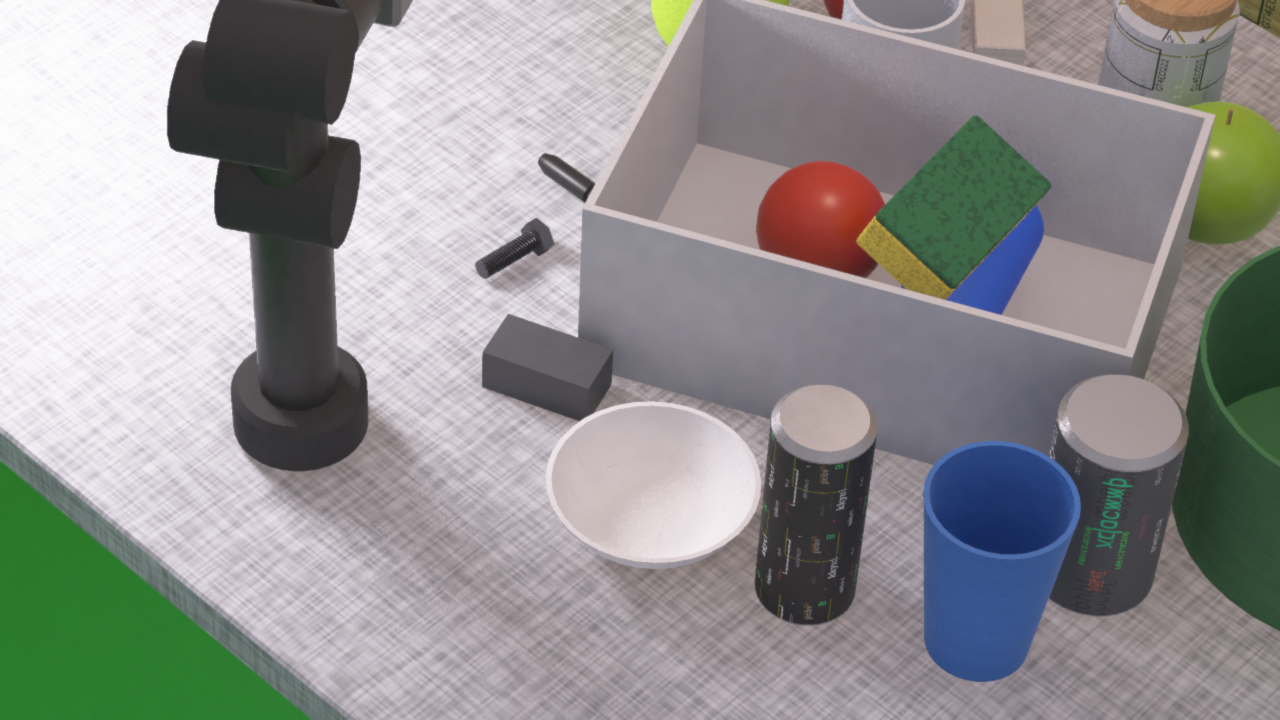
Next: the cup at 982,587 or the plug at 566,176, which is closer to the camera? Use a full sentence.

Looking at the cup at 982,587 and the plug at 566,176, what sits nearer the lens is the cup.

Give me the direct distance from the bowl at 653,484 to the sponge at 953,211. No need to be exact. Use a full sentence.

The direct distance between the bowl at 653,484 and the sponge at 953,211 works out to 0.2m.

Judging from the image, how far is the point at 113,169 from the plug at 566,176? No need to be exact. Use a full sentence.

The Euclidean distance from the point at 113,169 to the plug at 566,176 measures 0.3m.

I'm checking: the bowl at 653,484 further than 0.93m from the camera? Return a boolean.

True

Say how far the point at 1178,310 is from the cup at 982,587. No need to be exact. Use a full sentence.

The Euclidean distance from the point at 1178,310 to the cup at 982,587 measures 0.3m.

